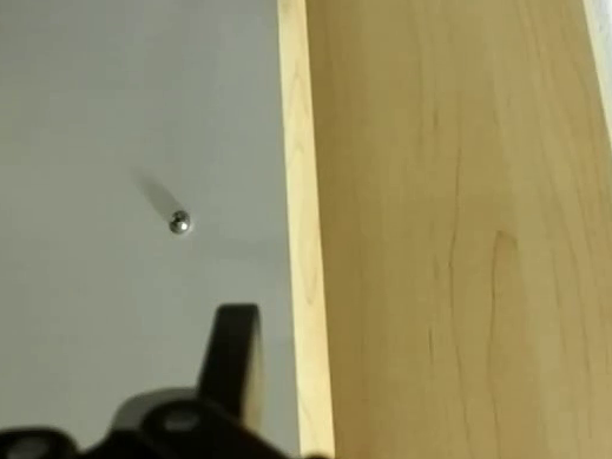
Question: Which is farther out, the wood side panel at (461,178) or the spot at (52,11)?
A: the wood side panel at (461,178)
B: the spot at (52,11)
Answer: B

Question: Between the spot at (73,358) and the spot at (10,18), which is at greater depth?
A: the spot at (73,358)
B: the spot at (10,18)
Answer: B

Question: What distance separates the spot at (589,229) from the camera?
A: 28 centimetres
B: 15 centimetres
C: 8 centimetres
D: 4 centimetres
Answer: A

Question: how far is the spot at (589,229) from the wood side panel at (461,178) in real life
A: 8 centimetres
B: 3 centimetres
C: 14 centimetres
D: 5 centimetres
Answer: D

Question: Tell me how far into the scene the spot at (382,76) sits, measured from the camera.
A: 11 centimetres
B: 19 centimetres
C: 34 centimetres
Answer: C

Question: depth of the spot at (359,76)
A: 20 centimetres
B: 34 centimetres
Answer: B

